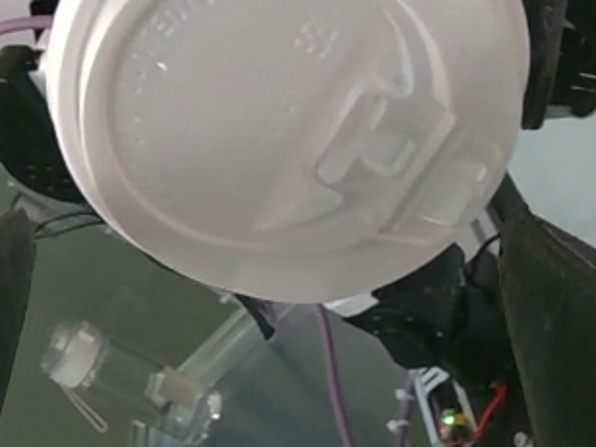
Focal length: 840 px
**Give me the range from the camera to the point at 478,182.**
0.150 m.

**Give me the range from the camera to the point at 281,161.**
0.146 m.

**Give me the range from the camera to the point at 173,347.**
1.062 m.

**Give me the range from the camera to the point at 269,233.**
0.154 m.

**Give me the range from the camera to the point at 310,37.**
0.135 m.

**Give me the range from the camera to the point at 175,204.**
0.151 m.

